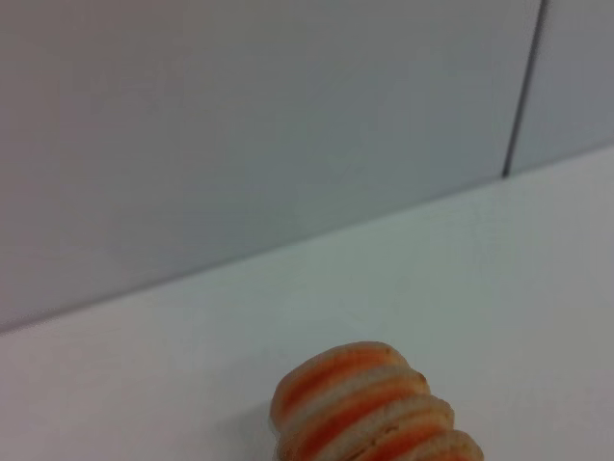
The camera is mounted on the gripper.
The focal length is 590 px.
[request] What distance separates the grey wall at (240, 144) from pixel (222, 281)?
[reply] 71mm
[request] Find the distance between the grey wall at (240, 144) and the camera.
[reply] 240mm
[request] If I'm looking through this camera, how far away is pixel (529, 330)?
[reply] 244mm
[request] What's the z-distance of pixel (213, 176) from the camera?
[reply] 246mm
